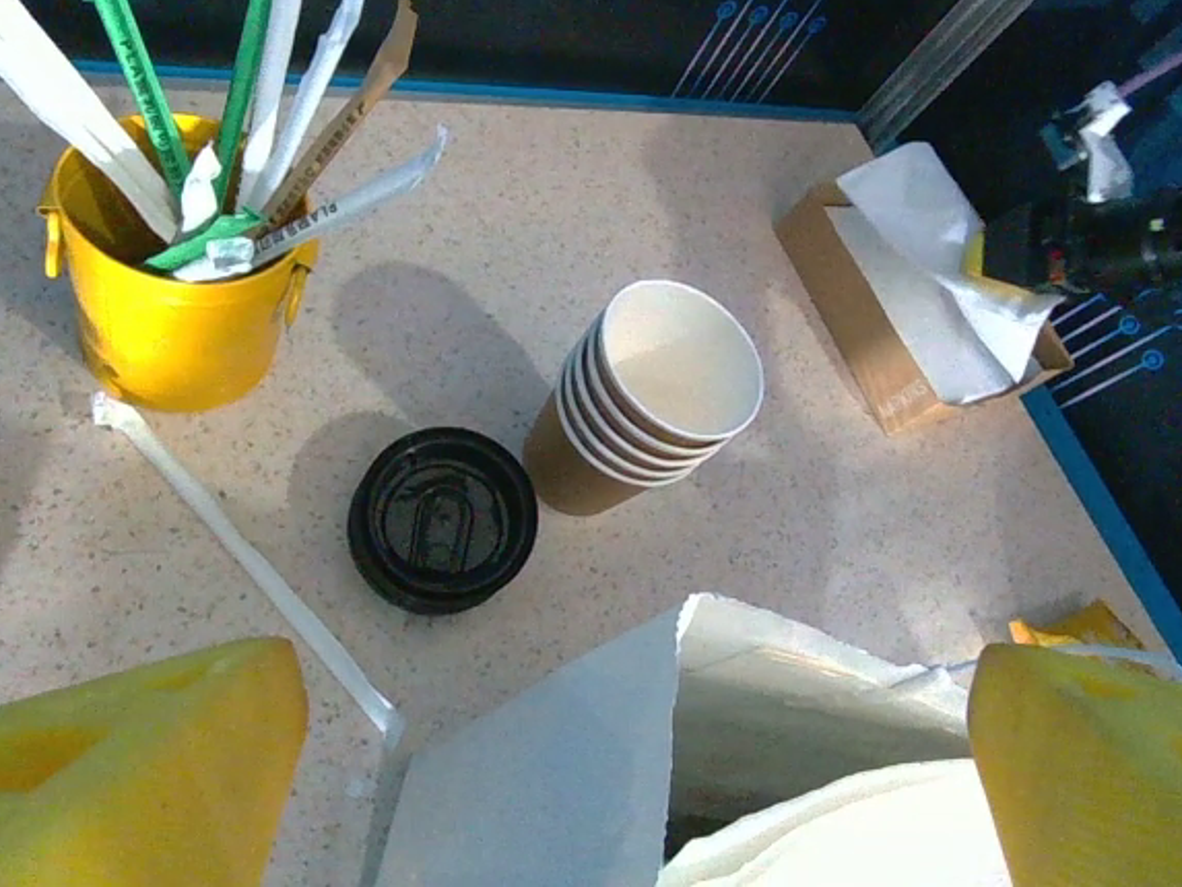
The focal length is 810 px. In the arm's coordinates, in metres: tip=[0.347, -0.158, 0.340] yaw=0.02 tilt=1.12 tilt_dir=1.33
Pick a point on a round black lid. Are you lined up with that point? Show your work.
Round black lid: pixel (442, 516)
Where the gripper would land, going straight down: (277, 849)
Offset right in the image ≈ 0.043 m
Offset up in the image ≈ 0.149 m
Image right, in the arm's axes = (cos(yaw), sin(yaw)) = (cos(0.02), sin(0.02)) = (1.000, 0.020)
Image up, in the arm's axes = (-sin(yaw), cos(yaw)) = (-0.020, 1.000)
Move = offset right × image right + offset up × image up = 0.043 × (1.000, 0.020) + 0.149 × (-0.020, 1.000) = (0.040, 0.150) m
Target = tip + move = (0.347, -0.158) + (0.040, 0.150) = (0.387, -0.008) m
Length of the move = √(0.040² + 0.150²) = 0.155 m
Lined up (within 0.02 m)? 0.155 ≥ 0.02, so no
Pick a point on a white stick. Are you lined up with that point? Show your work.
White stick: pixel (331, 42)
Where the gripper would land, going straight down: (277, 849)
Offset right in the image ≈ -0.066 m (as if seen from straight overhead; perspective puts the point's pixel right of the landing spot)
Offset up in the image ≈ 0.290 m
Image right, in the arm's axes = (cos(yaw), sin(yaw)) = (cos(0.02), sin(0.02)) = (1.000, 0.020)
Image up, in the arm's axes = (-sin(yaw), cos(yaw)) = (-0.020, 1.000)
Move = offset right × image right + offset up × image up = -0.066 × (1.000, 0.020) + 0.290 × (-0.020, 1.000) = (-0.072, 0.289) m
Target = tip + move = (0.347, -0.158) + (-0.072, 0.289) = (0.275, 0.131) m
Length of the move = √((-0.072)² + 0.289²) = 0.298 m
Lined up (within 0.02 m)? 0.298 ≥ 0.02, so no
